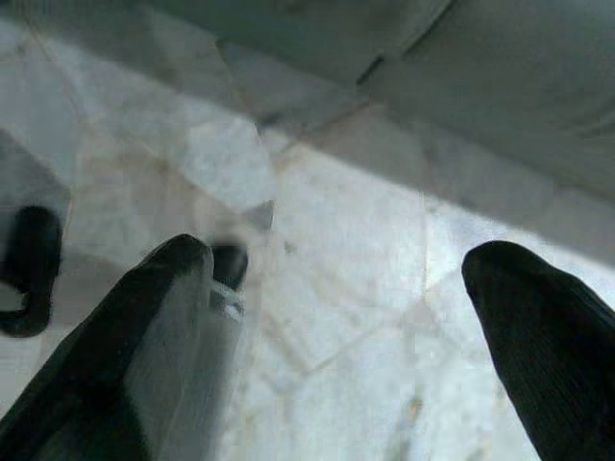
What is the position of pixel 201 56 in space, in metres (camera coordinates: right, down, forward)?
(-0.173, -0.274, 0.623)

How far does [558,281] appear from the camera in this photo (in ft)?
0.247

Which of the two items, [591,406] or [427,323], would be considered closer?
[591,406]

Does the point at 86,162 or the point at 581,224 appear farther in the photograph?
the point at 581,224

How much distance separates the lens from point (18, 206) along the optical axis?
22.73 inches

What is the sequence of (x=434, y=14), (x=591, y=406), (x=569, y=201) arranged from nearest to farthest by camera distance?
(x=591, y=406) < (x=434, y=14) < (x=569, y=201)

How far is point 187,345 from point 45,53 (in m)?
0.683

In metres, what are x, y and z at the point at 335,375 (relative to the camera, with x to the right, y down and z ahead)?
(0.047, 0.258, 0.673)

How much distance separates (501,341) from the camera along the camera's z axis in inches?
3.41

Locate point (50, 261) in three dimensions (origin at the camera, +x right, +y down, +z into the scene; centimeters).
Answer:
(-35.1, 4.8, 52.4)

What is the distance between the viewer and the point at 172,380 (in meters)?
0.074

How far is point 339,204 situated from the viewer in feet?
2.183

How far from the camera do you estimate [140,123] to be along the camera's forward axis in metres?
0.606

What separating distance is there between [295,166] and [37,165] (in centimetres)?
39.2

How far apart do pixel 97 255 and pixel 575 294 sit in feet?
2.117

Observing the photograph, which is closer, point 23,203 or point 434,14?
point 434,14

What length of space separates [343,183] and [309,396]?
37.0cm

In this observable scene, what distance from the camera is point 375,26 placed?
1.060ft

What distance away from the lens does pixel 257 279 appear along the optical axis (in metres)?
0.644

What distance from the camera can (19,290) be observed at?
1.668 ft

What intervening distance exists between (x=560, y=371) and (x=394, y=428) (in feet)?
2.362

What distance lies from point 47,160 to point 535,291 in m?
0.680

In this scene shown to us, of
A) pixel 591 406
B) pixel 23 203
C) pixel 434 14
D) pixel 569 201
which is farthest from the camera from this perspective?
pixel 569 201
